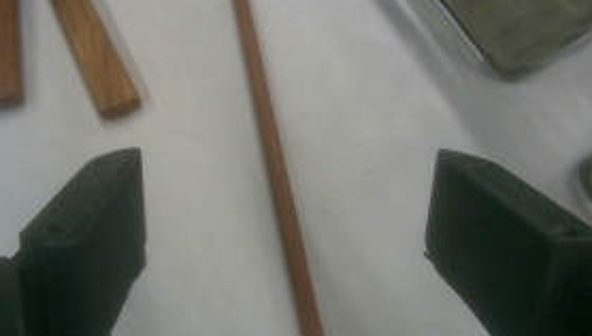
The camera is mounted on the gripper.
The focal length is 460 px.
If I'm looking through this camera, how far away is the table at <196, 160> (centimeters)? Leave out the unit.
17.3

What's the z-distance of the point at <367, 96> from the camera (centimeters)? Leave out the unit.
18.5

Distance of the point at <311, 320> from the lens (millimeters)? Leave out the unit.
163

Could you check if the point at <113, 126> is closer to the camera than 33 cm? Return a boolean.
True

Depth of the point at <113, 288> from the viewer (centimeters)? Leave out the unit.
7.7

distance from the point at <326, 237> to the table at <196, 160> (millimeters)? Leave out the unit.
56

